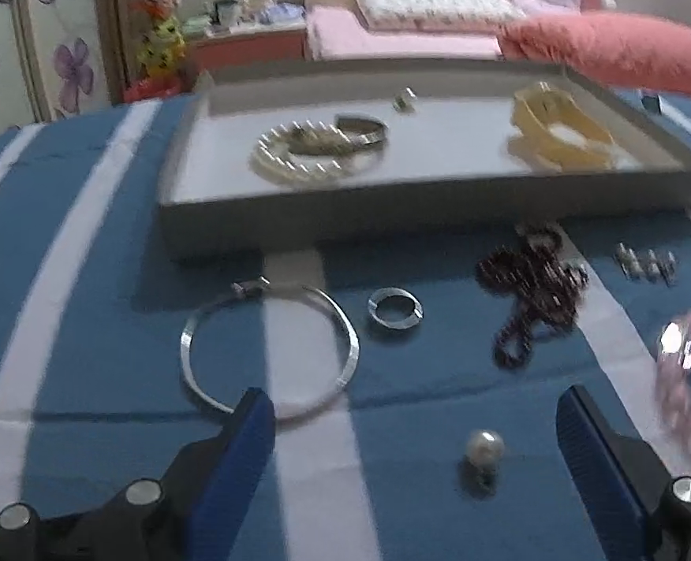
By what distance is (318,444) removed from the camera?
16.0cm

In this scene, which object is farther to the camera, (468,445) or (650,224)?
(650,224)

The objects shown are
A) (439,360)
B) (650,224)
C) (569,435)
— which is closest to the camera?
(569,435)

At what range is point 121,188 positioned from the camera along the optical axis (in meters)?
0.292

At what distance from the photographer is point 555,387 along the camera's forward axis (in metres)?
0.171

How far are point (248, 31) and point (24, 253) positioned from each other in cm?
176.6

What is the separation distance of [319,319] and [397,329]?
0.034 m

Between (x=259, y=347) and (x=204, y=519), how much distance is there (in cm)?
12.0

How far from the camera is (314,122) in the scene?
348mm

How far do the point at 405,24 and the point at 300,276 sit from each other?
1.713 m

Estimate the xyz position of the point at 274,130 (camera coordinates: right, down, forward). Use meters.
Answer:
(-0.051, -0.103, 0.322)

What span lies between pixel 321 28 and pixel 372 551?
1.878m

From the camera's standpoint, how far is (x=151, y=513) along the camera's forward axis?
6.9 cm

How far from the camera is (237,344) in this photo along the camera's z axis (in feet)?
0.638

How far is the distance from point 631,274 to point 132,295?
24.8 centimetres

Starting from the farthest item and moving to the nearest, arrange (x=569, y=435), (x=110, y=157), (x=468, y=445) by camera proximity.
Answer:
(x=110, y=157)
(x=468, y=445)
(x=569, y=435)

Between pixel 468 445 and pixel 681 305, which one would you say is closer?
pixel 468 445

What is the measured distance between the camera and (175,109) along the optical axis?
1.276ft

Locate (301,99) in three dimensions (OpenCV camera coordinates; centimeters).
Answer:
(-3.8, -14.5, 37.3)

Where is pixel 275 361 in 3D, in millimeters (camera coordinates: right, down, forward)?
(-28, 31, 188)

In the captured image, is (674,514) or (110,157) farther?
(110,157)

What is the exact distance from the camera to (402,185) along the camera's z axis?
0.717ft

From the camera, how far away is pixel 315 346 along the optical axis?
19.3 cm
